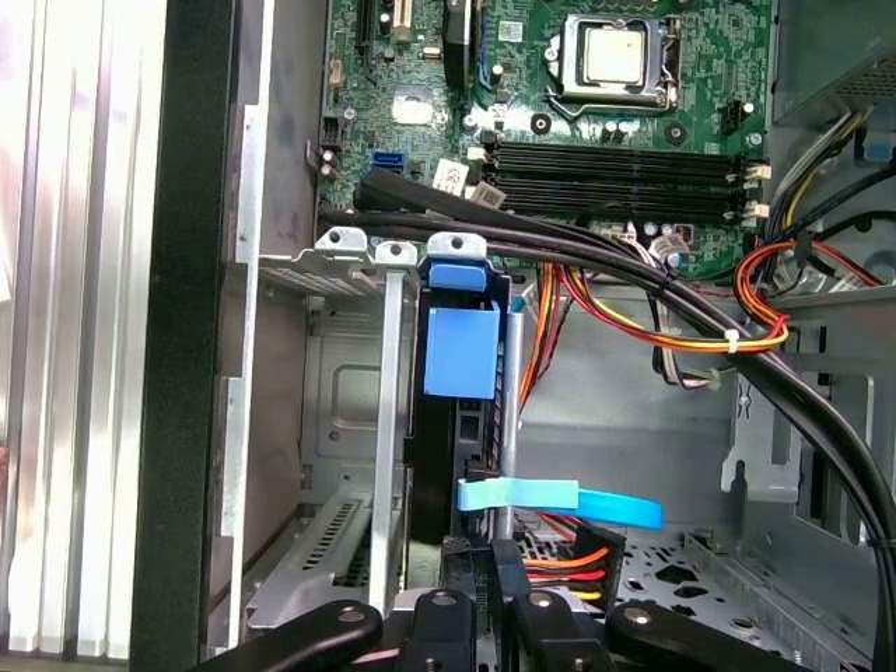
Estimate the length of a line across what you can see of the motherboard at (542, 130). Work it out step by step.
Actual span ≈ 24.2 cm
Opposite edges: (322, 123), (764, 139)
Apparent span = √((764 − 322)² + (139 − 123)²) = 442 px
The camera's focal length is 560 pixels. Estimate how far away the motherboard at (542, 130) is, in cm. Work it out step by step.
Distance from the camera = focal length × actual span ÷ apparent span = 560 × 24.2 ÷ 442 = 30.7 cm
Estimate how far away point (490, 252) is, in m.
0.232
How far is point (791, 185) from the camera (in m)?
0.294
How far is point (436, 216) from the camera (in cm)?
23.9
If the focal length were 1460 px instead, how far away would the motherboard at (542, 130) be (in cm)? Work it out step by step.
Distance from the camera = focal length × actual span ÷ apparent span = 1460 × 24.2 ÷ 442 = 79.9 cm
